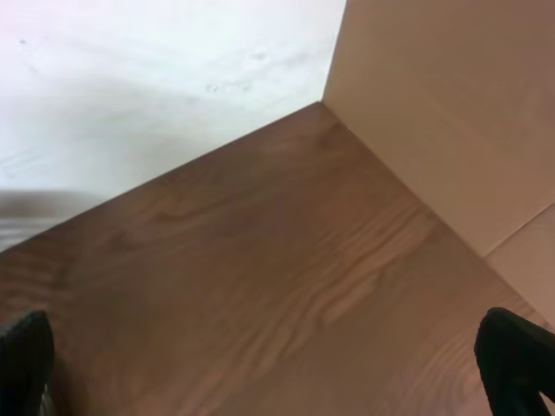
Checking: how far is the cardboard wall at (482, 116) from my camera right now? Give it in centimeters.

48.6

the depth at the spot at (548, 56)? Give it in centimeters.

39.3

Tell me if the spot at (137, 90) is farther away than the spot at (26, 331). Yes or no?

yes

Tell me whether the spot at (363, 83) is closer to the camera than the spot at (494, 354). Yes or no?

no

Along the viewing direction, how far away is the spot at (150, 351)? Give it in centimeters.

49.2

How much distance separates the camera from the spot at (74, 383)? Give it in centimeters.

46.5

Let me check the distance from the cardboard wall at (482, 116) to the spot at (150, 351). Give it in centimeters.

53.2

